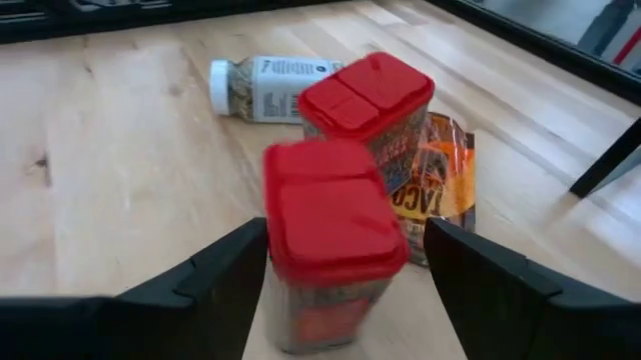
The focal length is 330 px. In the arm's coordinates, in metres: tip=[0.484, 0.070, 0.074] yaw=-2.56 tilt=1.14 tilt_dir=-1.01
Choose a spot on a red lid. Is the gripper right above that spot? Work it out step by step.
Red lid: pixel (355, 103)
Going straight down, the gripper lands at: (350, 232)
Gap right in the picture: about 0.008 m
Gap up in the picture: about 0.077 m
Picture right, in the arm's axes = (cos(yaw), sin(yaw)) = (cos(-2.56), sin(-2.56)) = (-0.836, -0.549)
Picture up, in the arm's axes = (-sin(yaw), cos(yaw)) = (0.549, -0.836)
Move = gap right * picture right + gap up * picture up = 0.008 * (-0.836, -0.549) + 0.077 * (0.549, -0.836) = (0.036, -0.069) m
Goal = tip + move = (0.484, 0.070) + (0.036, -0.069) = (0.520, 0.001) m
Distance to move = sqrt(0.036^2 + (-0.069)^2) = 0.078 m
Lined up (within 0.02 m)? 0.078 >= 0.02, so no
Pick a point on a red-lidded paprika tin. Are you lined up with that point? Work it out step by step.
Red-lidded paprika tin: pixel (339, 250)
Going straight down, the gripper lands at: (350, 232)
Gap right in the picture: about -0.004 m
Gap up in the picture: about -0.007 m
Picture right, in the arm's axes = (cos(yaw), sin(yaw)) = (cos(-2.56), sin(-2.56)) = (-0.836, -0.549)
Picture up, in the arm's axes = (-sin(yaw), cos(yaw)) = (0.549, -0.836)
Move = gap right * picture right + gap up * picture up = -0.004 * (-0.836, -0.549) + (-0.007) * (0.549, -0.836) = (0.000, 0.008) m
Goal = tip + move = (0.484, 0.070) + (0.000, 0.008) = (0.484, 0.078) m
Distance to move = sqrt(0.000^2 + 0.008^2) = 0.008 m
Lined up (within 0.02 m)? 0.008 < 0.02, so yes
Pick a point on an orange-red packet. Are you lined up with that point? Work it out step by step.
Orange-red packet: pixel (437, 195)
Going straight down, the gripper lands at: (350, 232)
Gap right in the picture: about 0.073 m
Gap up in the picture: about 0.085 m
Picture right, in the arm's axes = (cos(yaw), sin(yaw)) = (cos(-2.56), sin(-2.56)) = (-0.836, -0.549)
Picture up, in the arm's axes = (-sin(yaw), cos(yaw)) = (0.549, -0.836)
Move = gap right * picture right + gap up * picture up = 0.073 * (-0.836, -0.549) + 0.085 * (0.549, -0.836) = (-0.014, -0.111) m
Goal = tip + move = (0.484, 0.070) + (-0.014, -0.111) = (0.470, -0.041) m
Distance to move = sqrt((-0.014)^2 + (-0.111)^2) = 0.112 m
Lined up (within 0.02 m)? 0.112 >= 0.02, so no
